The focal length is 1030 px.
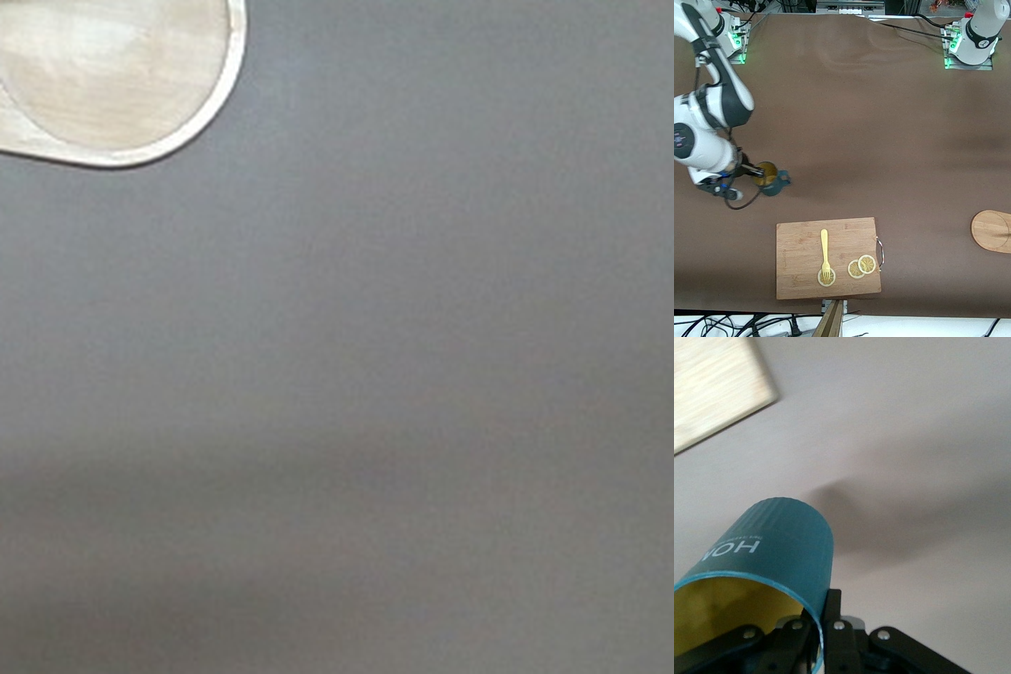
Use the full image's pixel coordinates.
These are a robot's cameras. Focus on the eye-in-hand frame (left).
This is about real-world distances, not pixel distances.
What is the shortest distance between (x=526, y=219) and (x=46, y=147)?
253 millimetres

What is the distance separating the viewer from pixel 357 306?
21.97 inches

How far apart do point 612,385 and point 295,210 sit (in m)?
0.199

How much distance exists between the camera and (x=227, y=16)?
0.523 meters

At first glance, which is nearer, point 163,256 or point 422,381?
point 163,256

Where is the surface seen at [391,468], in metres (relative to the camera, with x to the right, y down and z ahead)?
(0.029, 0.072, 0.570)

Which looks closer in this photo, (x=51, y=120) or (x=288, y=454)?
(x=51, y=120)

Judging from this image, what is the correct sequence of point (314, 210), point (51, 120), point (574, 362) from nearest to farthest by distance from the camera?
point (51, 120)
point (314, 210)
point (574, 362)

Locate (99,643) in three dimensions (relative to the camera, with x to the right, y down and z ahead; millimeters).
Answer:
(-131, 169, 546)

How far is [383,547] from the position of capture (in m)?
0.573

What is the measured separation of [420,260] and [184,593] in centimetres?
22.0

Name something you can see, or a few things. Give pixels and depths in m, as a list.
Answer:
- rack (54, 14): 0.506 m

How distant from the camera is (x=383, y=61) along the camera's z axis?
1.801 feet

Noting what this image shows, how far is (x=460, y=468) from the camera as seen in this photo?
578 millimetres

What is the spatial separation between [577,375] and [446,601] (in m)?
0.144

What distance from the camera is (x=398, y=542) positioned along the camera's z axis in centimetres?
57.5

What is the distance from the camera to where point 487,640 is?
0.591m

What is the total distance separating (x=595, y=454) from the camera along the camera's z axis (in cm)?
59.3
